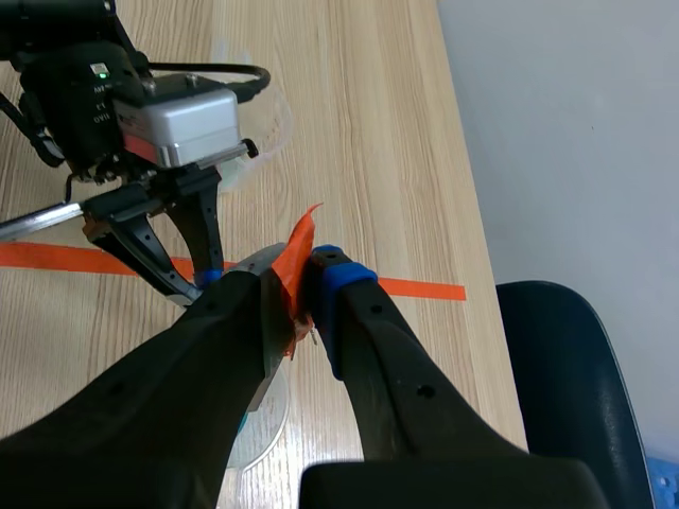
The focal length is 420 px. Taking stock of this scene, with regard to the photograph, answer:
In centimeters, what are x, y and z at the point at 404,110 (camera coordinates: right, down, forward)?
(8.5, -20.6, 60.4)

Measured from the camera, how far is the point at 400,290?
49.4 centimetres

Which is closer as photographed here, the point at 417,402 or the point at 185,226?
the point at 417,402

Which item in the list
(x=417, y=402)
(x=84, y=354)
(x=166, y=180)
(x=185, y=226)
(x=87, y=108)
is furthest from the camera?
(x=84, y=354)

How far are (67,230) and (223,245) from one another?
0.415 ft

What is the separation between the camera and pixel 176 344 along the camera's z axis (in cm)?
7.3

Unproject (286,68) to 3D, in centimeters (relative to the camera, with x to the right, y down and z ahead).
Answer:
(-7.3, -22.7, 51.1)

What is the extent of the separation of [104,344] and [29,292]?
6.6cm

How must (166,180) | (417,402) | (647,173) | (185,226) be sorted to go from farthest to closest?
(647,173)
(185,226)
(166,180)
(417,402)

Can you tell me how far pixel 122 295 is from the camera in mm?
338

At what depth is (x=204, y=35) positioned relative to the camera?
1.515 ft

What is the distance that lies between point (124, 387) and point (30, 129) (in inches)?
8.59

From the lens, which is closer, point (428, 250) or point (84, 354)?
point (84, 354)

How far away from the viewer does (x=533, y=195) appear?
1045 millimetres

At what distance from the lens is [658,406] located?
1.39 metres

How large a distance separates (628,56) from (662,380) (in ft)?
3.45

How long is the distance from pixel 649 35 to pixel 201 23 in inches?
29.33

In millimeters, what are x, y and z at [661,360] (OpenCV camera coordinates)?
(947, 325, 1231)

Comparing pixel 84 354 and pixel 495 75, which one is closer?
pixel 84 354

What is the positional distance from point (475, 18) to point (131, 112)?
832mm

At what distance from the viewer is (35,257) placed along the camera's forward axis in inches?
12.37

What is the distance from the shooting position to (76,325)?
315 millimetres

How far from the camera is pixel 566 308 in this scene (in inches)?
22.01
